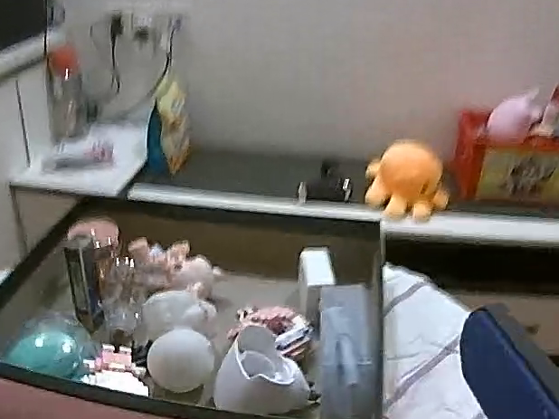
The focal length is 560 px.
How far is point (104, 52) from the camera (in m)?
1.543
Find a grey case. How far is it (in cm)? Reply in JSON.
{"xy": [345, 345], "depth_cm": 33.5}
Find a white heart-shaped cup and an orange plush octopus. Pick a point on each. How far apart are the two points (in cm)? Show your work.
White heart-shaped cup: pixel (257, 372), depth ≈ 33.5 cm
Orange plush octopus: pixel (406, 183), depth ≈ 118.4 cm
Gap across the image ≈ 38.7 cm
Depth gap = 118.4 - 33.5 = 84.9 cm
Total distance = sqrt(gap across the image^2 + depth gap^2) = sqrt(38.7^2 + 84.9^2) = 93.3 cm
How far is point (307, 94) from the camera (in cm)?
146.8
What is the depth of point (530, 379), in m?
0.079
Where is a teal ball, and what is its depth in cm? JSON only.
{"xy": [46, 345], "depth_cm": 36.3}
